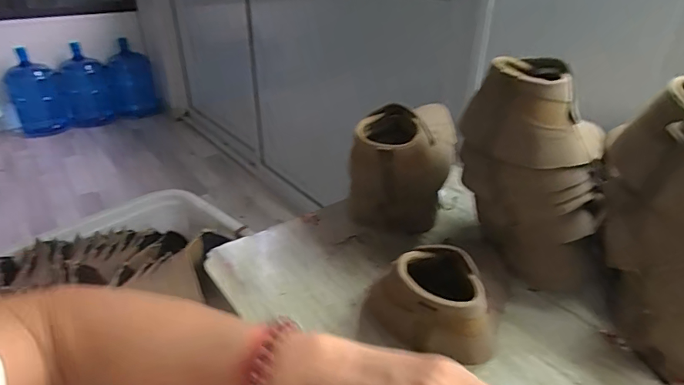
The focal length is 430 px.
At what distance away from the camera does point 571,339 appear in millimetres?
571

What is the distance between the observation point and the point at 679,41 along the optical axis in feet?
3.584

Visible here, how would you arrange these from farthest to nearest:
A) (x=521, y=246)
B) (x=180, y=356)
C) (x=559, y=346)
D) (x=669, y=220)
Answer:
(x=521, y=246)
(x=559, y=346)
(x=669, y=220)
(x=180, y=356)

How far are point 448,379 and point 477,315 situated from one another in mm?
270

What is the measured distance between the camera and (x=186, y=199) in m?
1.202

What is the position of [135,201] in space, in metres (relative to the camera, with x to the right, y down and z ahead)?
(-0.568, 0.024, 1.193)

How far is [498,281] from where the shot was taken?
2.125 ft

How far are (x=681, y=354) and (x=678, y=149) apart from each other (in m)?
0.239

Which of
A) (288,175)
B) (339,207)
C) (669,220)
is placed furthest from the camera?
(288,175)

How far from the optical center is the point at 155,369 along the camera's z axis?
0.266 metres

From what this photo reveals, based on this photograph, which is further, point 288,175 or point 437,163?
point 288,175

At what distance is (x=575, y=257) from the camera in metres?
0.593

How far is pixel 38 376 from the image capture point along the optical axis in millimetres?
259

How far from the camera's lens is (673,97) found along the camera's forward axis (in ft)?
1.373

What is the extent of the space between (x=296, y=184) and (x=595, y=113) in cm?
130.2

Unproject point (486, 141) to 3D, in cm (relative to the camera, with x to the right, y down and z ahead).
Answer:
(19.1, -6.8, 57.3)

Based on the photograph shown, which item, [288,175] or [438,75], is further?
[288,175]

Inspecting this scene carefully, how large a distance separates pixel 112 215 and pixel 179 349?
1021 mm

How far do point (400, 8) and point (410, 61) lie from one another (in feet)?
1.020

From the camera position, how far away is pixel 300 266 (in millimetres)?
699

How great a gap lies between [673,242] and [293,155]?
1.815 meters

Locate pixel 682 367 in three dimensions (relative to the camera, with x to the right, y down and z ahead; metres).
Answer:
(0.387, 0.199, 0.493)

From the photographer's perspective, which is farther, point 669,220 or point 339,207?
point 339,207
